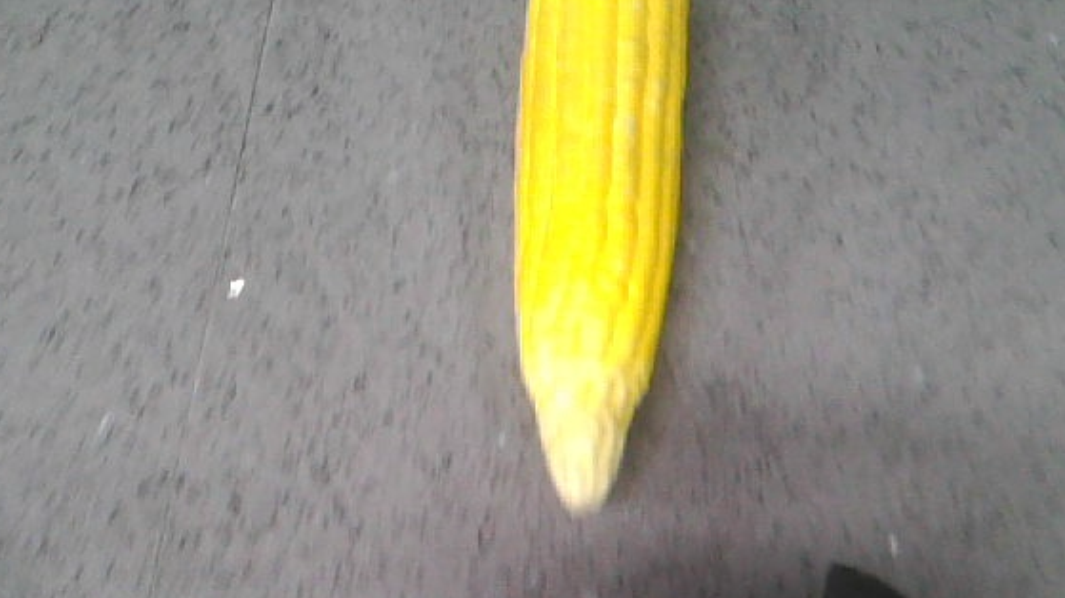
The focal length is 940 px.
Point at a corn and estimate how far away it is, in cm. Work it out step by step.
Position in the image: (604, 56)
Edges: (515, 241), (673, 249)
Size in pixels = √((673 - 515)² + (249 - 241)²) = 158 px
Physical size ≈ 4.5 cm
Distance = focal length · physical size / size in pixels = 940 · 4.5 / 158 = 26.8 cm
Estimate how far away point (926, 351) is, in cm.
29.0
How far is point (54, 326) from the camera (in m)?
0.29
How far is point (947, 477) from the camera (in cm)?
27.7
